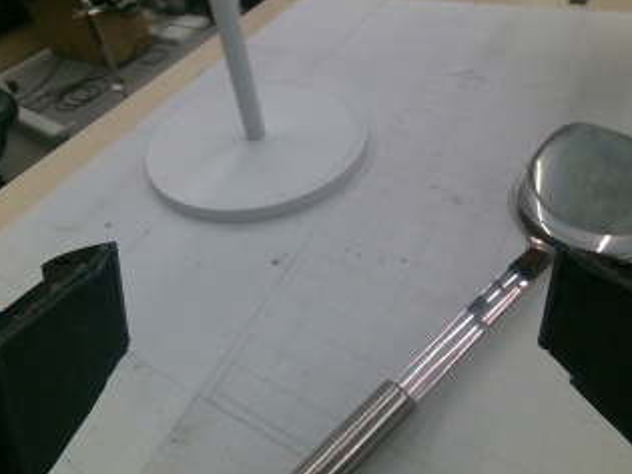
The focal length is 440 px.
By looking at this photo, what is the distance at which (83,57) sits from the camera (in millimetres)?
2129

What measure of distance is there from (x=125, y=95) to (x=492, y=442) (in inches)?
73.01

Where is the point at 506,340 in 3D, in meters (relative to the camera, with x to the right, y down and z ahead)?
(0.110, 0.060, 0.259)

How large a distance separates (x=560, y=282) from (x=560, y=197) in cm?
24.6

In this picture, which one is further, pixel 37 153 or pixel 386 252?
pixel 37 153

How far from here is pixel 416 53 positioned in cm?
51.1

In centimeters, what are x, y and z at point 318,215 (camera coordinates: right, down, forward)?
(0.1, -1.6, 34.1)

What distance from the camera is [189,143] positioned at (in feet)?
1.335

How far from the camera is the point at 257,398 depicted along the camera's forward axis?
0.245 metres

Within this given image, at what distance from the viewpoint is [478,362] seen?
0.251 metres

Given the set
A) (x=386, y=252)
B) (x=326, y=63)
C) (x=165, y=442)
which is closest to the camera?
(x=165, y=442)

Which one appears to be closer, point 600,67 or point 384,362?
point 384,362

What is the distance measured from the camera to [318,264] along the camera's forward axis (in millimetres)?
309

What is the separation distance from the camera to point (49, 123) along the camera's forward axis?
1.607 m

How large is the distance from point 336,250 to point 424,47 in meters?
0.329

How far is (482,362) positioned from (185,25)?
96.79 inches

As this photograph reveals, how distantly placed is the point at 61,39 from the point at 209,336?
2.457 metres

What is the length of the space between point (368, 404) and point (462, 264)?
12.3cm

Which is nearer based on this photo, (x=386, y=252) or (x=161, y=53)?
(x=386, y=252)

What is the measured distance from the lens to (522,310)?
27.1cm

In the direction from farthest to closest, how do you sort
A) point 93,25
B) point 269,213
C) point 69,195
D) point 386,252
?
point 93,25
point 69,195
point 269,213
point 386,252

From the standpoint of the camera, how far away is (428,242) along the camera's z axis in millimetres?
314

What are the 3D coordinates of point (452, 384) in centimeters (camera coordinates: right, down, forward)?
(7.4, 8.1, 24.4)
